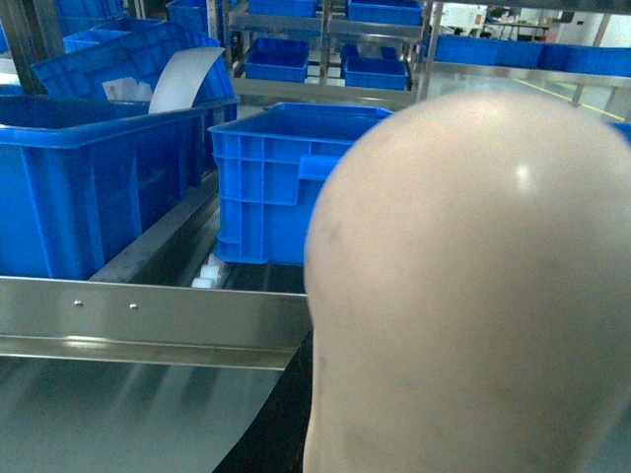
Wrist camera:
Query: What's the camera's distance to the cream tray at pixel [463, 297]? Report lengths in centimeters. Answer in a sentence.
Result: Along the camera's viewing axis, the cream tray at pixel [463, 297] is 5.7 centimeters out.
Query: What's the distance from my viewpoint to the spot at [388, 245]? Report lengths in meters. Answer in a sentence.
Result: In this image, the depth of the spot at [388, 245] is roughly 0.062 meters.
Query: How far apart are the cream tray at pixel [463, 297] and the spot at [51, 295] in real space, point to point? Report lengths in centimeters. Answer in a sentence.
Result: The 3D distance between the cream tray at pixel [463, 297] and the spot at [51, 295] comes to 45.6 centimeters.
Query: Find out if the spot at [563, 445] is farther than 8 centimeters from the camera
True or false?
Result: False
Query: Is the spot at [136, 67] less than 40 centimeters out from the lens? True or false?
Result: False
